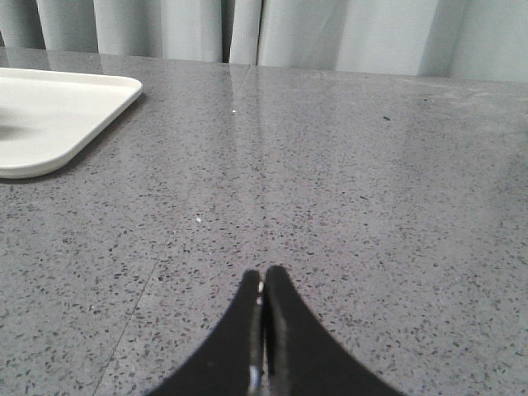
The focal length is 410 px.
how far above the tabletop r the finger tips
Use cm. 6.4
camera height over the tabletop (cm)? 15.0
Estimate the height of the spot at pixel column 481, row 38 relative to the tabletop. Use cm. 5.1
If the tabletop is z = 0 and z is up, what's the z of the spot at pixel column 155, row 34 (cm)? 2.9
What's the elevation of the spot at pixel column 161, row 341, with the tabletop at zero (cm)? 0.0
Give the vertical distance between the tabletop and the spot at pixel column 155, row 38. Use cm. 2.4
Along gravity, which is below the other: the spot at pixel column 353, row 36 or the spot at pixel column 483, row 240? spot at pixel column 483, row 240
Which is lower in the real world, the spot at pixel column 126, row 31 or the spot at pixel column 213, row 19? spot at pixel column 126, row 31
